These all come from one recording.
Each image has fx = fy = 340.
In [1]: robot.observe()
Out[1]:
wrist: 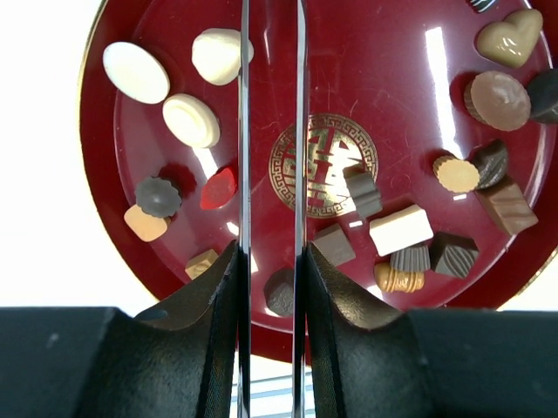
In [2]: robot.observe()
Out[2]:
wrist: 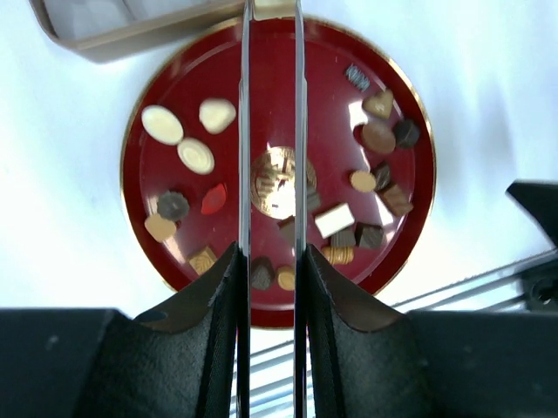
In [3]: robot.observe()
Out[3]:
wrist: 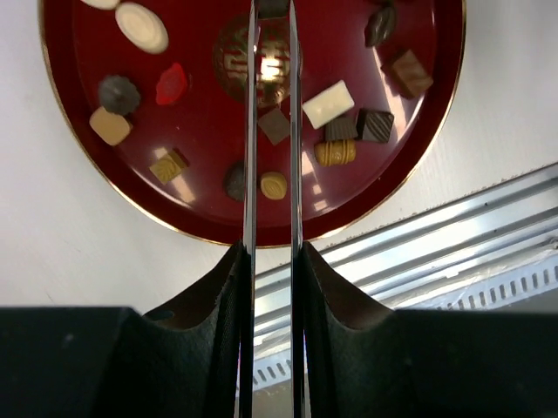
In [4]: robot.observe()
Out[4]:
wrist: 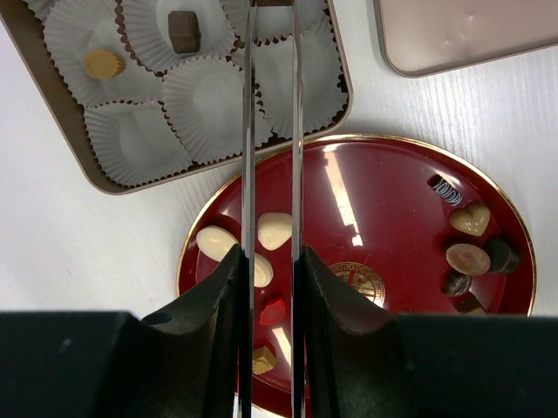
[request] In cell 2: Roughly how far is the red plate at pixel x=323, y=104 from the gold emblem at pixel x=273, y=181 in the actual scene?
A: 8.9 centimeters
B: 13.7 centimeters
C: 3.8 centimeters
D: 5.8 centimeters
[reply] A
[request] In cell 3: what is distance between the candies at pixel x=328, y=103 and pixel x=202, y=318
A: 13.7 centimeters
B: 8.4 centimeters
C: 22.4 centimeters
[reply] C
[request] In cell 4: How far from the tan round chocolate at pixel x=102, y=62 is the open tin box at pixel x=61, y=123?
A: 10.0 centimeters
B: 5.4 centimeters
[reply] B
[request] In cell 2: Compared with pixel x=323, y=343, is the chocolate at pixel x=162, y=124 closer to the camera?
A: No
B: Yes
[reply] A
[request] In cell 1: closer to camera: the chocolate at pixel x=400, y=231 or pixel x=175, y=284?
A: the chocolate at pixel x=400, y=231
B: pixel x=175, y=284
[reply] A
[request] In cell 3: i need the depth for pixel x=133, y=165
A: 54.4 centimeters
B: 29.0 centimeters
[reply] B
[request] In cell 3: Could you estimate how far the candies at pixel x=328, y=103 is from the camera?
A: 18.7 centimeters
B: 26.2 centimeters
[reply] B
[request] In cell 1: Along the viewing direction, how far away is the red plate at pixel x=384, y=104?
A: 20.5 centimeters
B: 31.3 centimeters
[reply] A
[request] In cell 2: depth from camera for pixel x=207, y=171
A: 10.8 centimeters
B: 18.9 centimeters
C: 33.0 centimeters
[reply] C
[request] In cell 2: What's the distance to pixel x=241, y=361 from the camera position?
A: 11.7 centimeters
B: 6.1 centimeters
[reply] A
